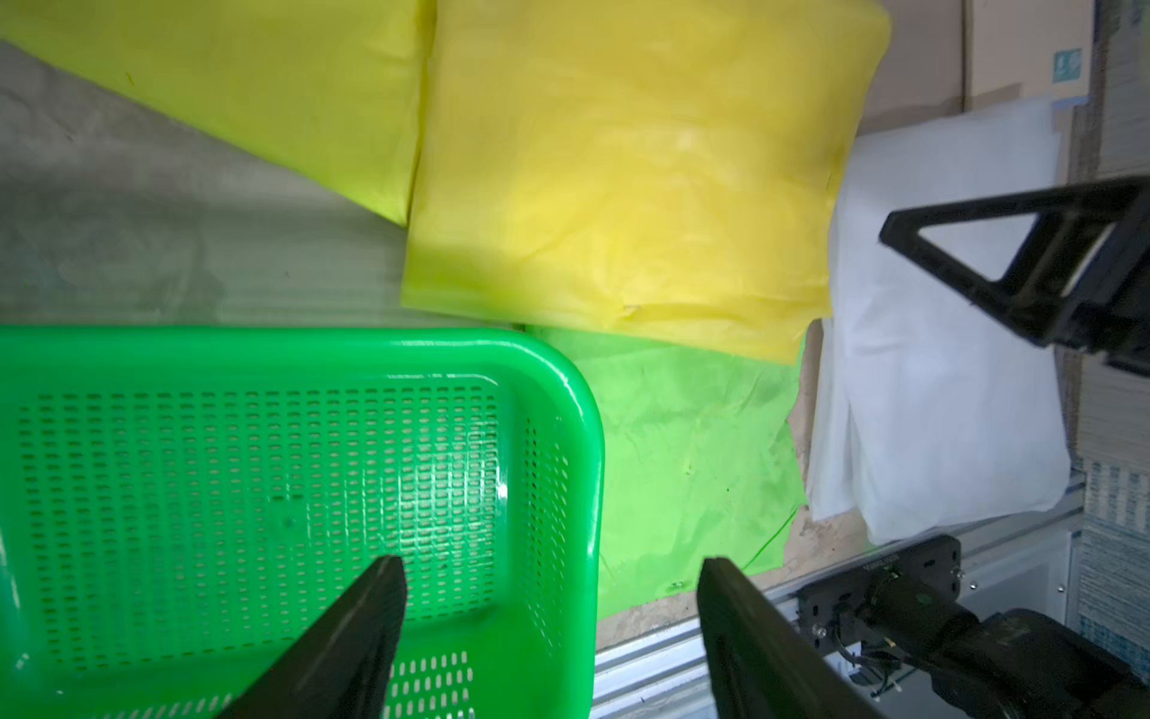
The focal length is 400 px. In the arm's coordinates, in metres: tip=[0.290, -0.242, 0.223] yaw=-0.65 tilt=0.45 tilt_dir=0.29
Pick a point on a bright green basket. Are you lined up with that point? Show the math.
Bright green basket: pixel (217, 465)
Spot straight below the gripper: (487, 395)
Gap right in the picture ≈ -0.169 m
Gap up in the picture ≈ -0.034 m
Picture right, in the arm's axes = (cos(yaw), sin(yaw)) = (cos(-0.65), sin(-0.65)) = (0.796, -0.605)
Picture up, in the arm's axes = (-sin(yaw), cos(yaw)) = (0.605, 0.796)
Move = gap right · picture right + gap up · picture up = -0.169 · (0.796, -0.605) + (-0.034) · (0.605, 0.796) = (-0.155, 0.075) m
Target = tip + move = (0.290, -0.242) + (-0.155, 0.075) = (0.135, -0.167) m
Length of the move = √((-0.155)² + 0.075²) = 0.172 m
Lined up (within 0.02 m)? 0.172 ≥ 0.02, so no
